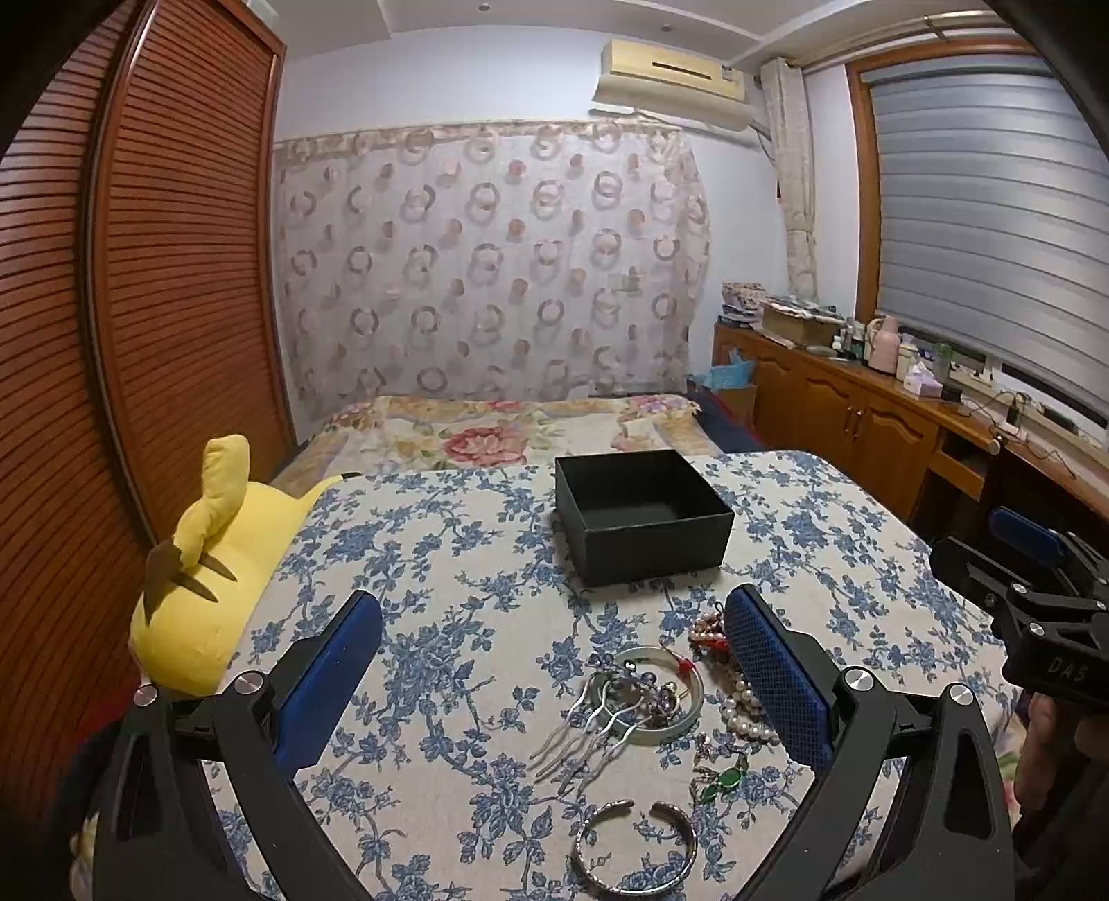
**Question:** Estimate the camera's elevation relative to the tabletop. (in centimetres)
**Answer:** 23.5

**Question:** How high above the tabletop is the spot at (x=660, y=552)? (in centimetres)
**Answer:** 3.0

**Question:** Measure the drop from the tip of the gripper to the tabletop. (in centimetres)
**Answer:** 14.5

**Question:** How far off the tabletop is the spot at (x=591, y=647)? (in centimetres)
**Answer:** 0.0

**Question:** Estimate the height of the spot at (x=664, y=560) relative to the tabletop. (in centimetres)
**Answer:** 1.9

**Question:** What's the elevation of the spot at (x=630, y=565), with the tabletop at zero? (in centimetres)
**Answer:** 2.1

